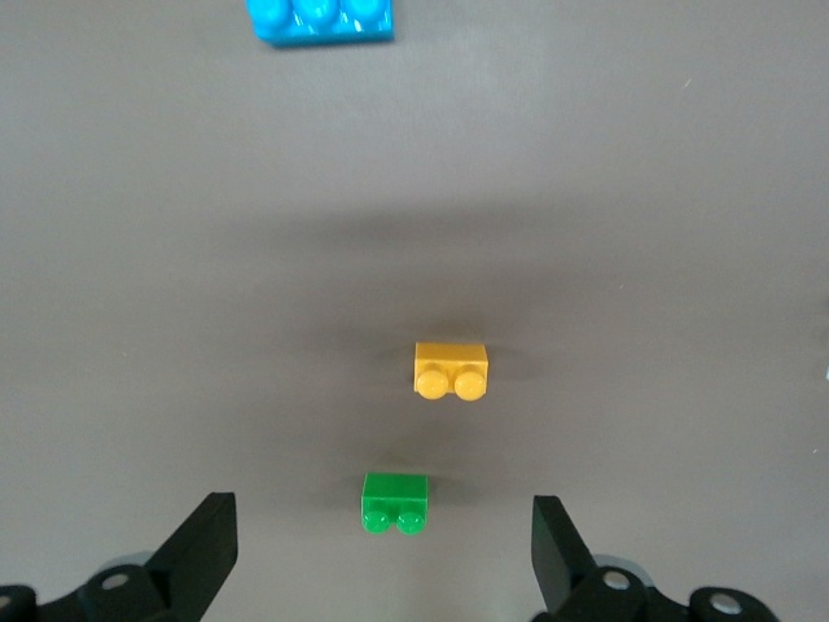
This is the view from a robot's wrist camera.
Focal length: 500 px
Q: Someone facing the camera is told to glance toward the block at column 283, row 22. With 12 o'clock straight ahead, should they glance nearer 3 o'clock or 9 o'clock?
A: 3 o'clock
Q: If your eyes travel down the frame, which of the block at column 283, row 22 or the small orange-yellow plastic two-stud brick at column 447, row 368 is the final one they meet?
A: the small orange-yellow plastic two-stud brick
Q: To avoid crossing, the arm entering from the image's right edge should take which object, the small orange-yellow plastic two-stud brick at column 447, row 368 or the block at column 283, row 22?
A: the small orange-yellow plastic two-stud brick
